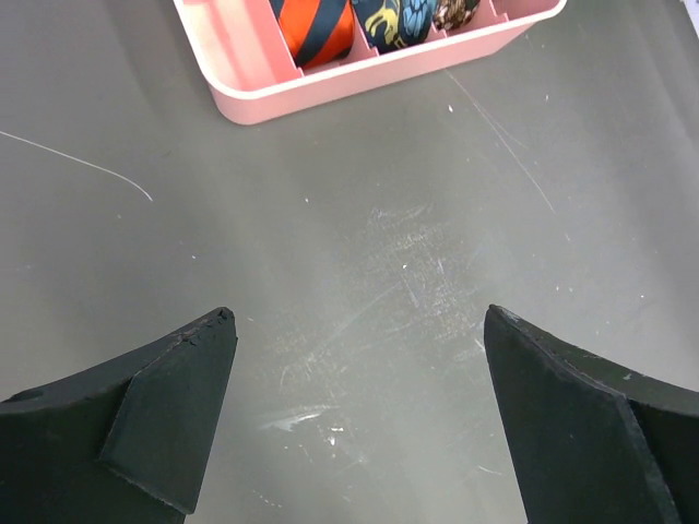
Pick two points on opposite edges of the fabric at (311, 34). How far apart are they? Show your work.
Real size ≈ 5.5 cm
Edge pixels: (283, 34), (353, 34)
Size in the image = 353 − 283 = 70 px
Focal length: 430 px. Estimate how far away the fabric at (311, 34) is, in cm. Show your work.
Distance from the camera = focal length × real size / size in the image = 430 × 5.5 / 70 = 33.8 cm
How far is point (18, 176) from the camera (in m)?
0.32
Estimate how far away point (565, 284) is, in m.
0.44
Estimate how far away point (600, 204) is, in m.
0.45
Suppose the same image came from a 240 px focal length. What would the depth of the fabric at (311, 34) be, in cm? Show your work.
Distance from the camera = focal length × real size / size in the image = 240 × 5.5 / 70 = 18.9 cm
